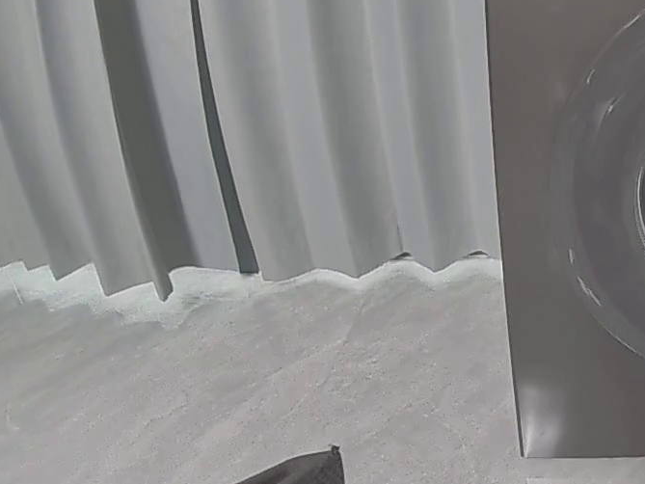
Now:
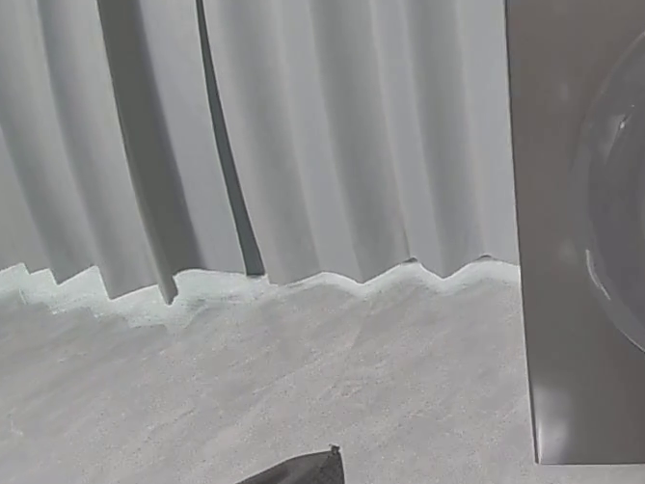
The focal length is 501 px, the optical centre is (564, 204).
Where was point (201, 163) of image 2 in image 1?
[196, 161]
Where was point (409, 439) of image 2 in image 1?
[398, 432]
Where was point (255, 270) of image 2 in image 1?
[249, 268]
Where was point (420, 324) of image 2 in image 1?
[411, 320]
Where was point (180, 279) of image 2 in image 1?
[175, 276]
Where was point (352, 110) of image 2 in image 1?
[344, 109]
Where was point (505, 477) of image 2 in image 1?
[492, 470]
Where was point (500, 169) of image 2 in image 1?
[491, 167]
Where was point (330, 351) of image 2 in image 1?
[322, 347]
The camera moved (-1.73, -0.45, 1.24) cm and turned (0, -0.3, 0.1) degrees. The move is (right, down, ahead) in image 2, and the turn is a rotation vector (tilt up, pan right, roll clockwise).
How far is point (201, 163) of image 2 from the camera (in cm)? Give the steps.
Same point in image 1: (196, 161)
Lens distortion: too large to triangulate
Estimated depth: about 105.0 cm
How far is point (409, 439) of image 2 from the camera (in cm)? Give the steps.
Same point in image 1: (398, 432)
Lens distortion: too large to triangulate
Estimated depth: about 78.0 cm
